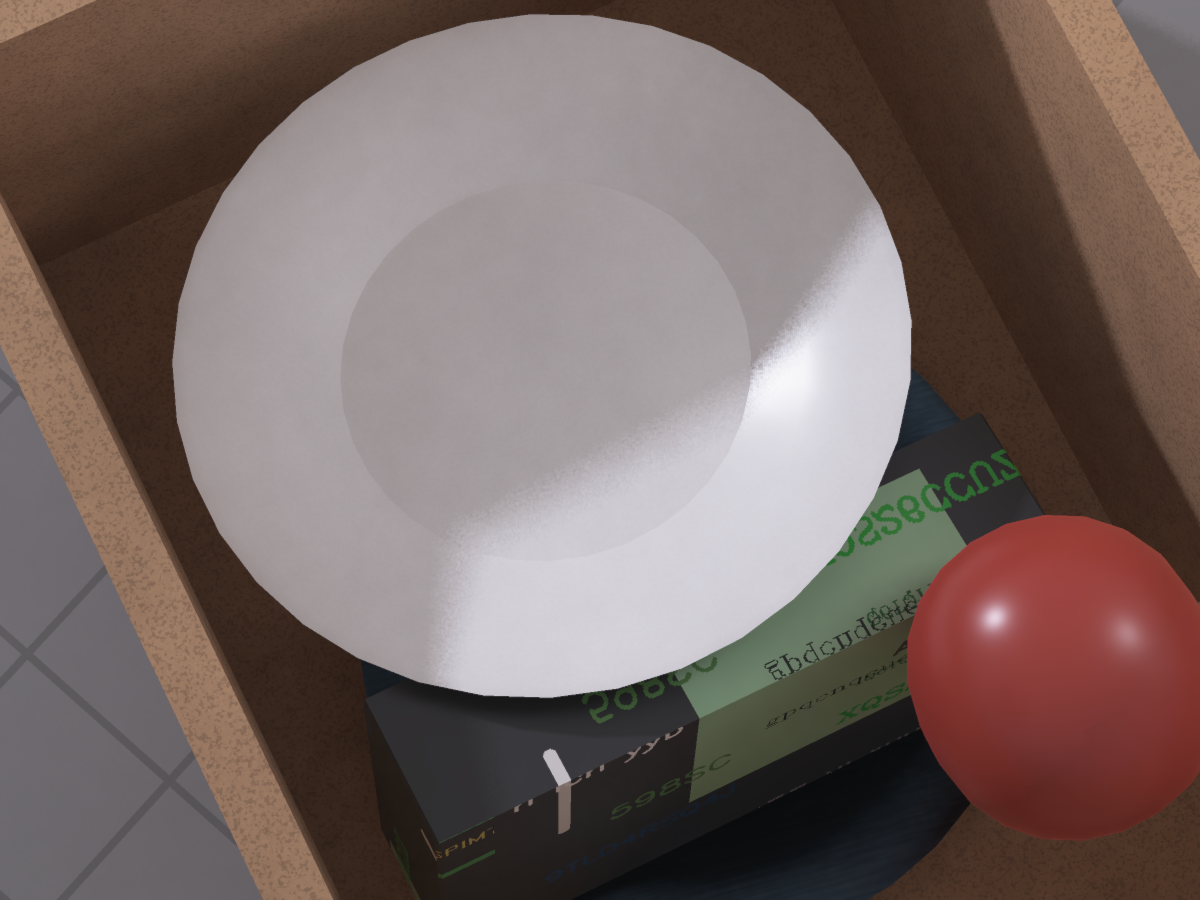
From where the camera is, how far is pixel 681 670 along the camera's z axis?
73.8cm

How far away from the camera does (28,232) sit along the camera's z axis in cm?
83.7

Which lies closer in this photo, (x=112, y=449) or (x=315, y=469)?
(x=112, y=449)

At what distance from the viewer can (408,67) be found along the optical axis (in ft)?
2.59

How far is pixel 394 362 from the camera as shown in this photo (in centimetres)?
77.6

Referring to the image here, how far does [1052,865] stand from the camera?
2.773 feet

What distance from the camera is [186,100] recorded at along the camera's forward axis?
2.623 ft

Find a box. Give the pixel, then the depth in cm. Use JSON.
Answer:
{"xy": [690, 726], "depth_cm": 73.4}

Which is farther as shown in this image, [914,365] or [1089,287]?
[914,365]

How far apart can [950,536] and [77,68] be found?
0.772ft

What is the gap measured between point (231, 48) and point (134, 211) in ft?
0.32

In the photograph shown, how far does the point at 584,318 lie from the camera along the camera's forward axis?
0.78 metres

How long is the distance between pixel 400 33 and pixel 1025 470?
0.685 feet

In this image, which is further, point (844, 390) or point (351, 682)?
point (351, 682)

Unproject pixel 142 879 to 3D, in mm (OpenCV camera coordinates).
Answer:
(-122, 114, 838)

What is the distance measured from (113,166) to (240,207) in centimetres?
5.9

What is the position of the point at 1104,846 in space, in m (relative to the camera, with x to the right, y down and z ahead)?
(0.136, 0.107, 0.847)

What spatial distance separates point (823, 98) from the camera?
887 millimetres
